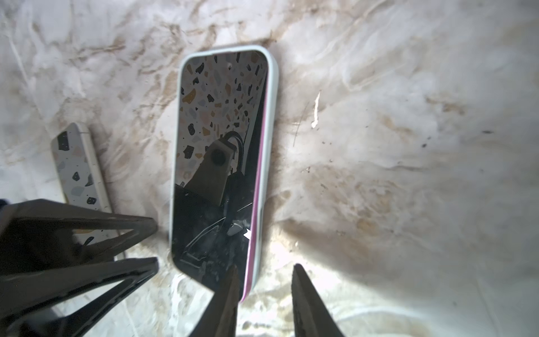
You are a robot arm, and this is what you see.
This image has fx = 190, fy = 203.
**Given the gripper's current pointing direction, how far ahead of the fingertips is the thin pink strip at <257, 190>? Roughly is fine.**
4 cm

**Give me the fingertip distance to the pale phone case at <270, 116>. Roughly is fine.**
8 cm

**Give the two-axis move, ignoring depth, that centers the gripper on the thin pink strip at <257, 190>. Roughly is fine.**
0 cm to the left, 2 cm up

